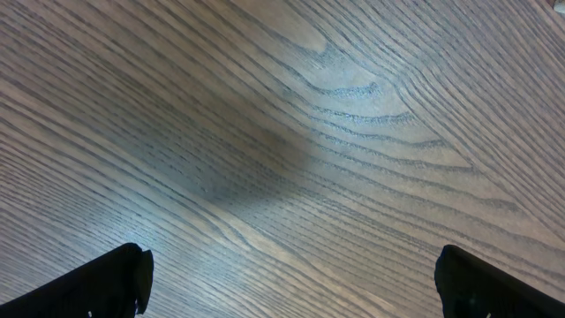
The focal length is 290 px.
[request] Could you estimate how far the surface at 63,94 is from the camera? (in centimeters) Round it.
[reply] 16 centimeters
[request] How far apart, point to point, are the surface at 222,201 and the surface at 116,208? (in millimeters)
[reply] 68 millimeters
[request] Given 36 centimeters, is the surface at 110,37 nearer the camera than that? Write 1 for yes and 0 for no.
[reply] 1
